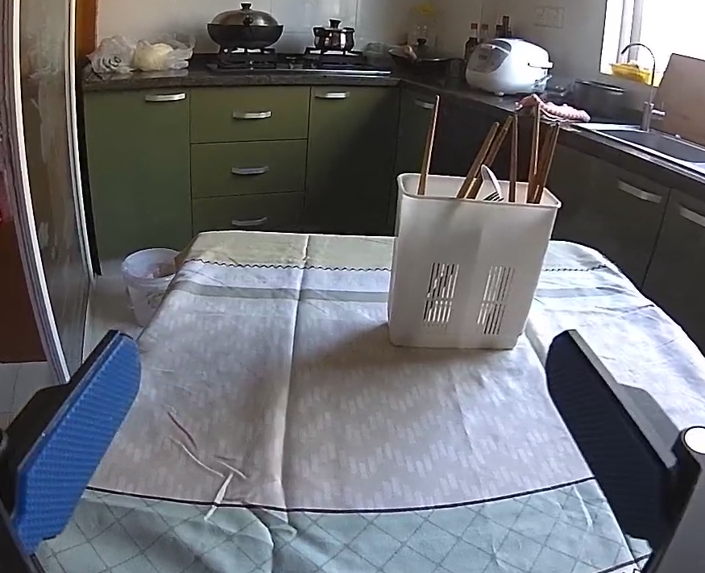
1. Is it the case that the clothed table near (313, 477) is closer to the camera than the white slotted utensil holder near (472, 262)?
Yes
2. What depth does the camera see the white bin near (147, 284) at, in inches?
~60.0 in
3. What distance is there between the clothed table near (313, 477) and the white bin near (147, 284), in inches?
~53.2 in
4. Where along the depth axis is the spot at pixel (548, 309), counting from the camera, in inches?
~21.7 in
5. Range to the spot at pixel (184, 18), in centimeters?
~189.1 cm
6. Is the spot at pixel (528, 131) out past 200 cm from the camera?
No
